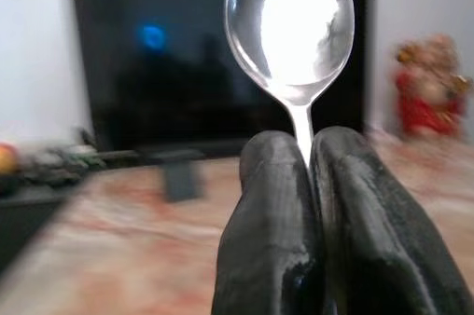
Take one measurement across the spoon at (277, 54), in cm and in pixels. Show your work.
True size ≈ 3.6 cm
Endpoints: (234, 54), (349, 54)
Size in pixels = 349 - 234 = 115 px
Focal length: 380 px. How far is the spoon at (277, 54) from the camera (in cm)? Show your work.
Depth = focal length * true size / size in pixels = 380 * 3.6 / 115 = 11.9 cm
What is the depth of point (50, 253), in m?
0.486
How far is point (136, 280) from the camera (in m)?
0.418
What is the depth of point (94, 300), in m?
0.385
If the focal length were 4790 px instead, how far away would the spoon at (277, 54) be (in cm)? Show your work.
Depth = focal length * true size / size in pixels = 4790 * 3.6 / 115 = 149.9 cm
